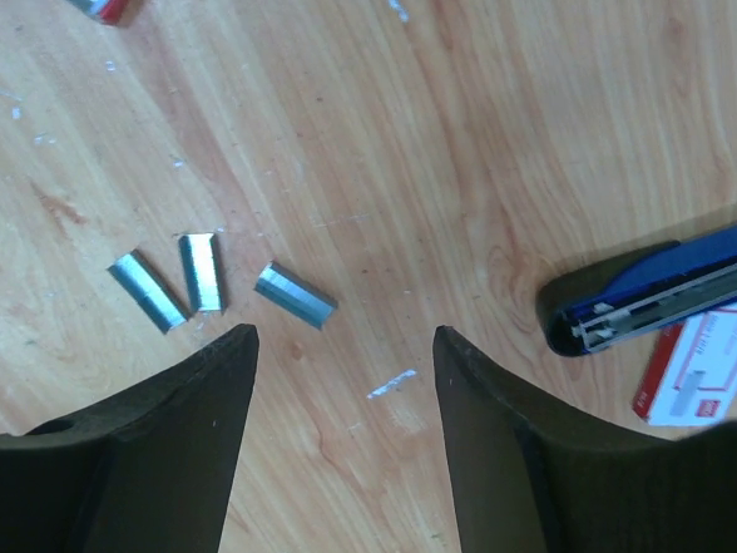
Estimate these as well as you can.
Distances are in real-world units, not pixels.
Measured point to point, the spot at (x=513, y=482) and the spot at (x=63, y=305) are 0.203 m apart.
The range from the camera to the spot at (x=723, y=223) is 0.205 m.
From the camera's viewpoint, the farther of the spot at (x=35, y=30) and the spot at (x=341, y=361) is the spot at (x=341, y=361).
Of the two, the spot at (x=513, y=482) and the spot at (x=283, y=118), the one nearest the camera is the spot at (x=513, y=482).
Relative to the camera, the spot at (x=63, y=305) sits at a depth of 0.206 m.
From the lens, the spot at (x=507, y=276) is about 0.210 m away.
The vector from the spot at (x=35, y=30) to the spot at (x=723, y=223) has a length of 0.275 m.
